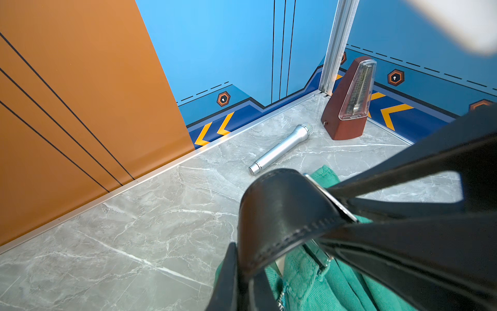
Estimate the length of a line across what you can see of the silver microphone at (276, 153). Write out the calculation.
Real size ≈ 22.9 cm
Edges: (252, 174), (311, 124)
Apparent size = sqrt((311 - 252)^2 + (174 - 124)^2) = 77 px
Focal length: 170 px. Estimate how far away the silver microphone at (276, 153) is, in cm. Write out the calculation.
Distance = focal length * real size / apparent size = 170 * 22.9 / 77 = 50.6 cm
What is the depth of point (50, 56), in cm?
30.3
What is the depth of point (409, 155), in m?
0.083
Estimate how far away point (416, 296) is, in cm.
7.5
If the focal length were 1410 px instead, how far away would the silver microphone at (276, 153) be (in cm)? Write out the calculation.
Distance = focal length * real size / apparent size = 1410 * 22.9 / 77 = 419.3 cm
